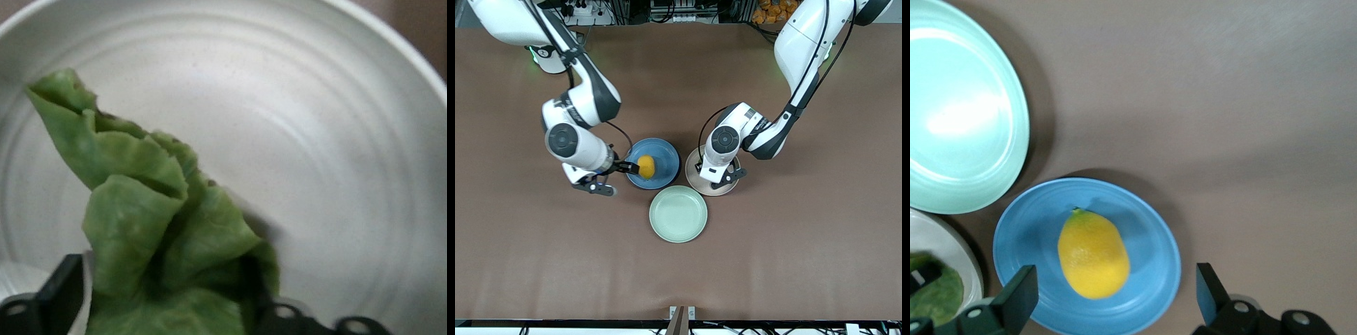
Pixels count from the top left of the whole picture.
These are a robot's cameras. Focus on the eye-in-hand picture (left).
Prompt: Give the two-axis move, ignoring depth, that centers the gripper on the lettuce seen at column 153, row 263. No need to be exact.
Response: 0.00 m to the left, 0.02 m up

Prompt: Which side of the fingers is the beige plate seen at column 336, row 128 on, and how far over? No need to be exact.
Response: 0.06 m to the right

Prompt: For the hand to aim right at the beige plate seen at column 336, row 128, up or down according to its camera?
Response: up

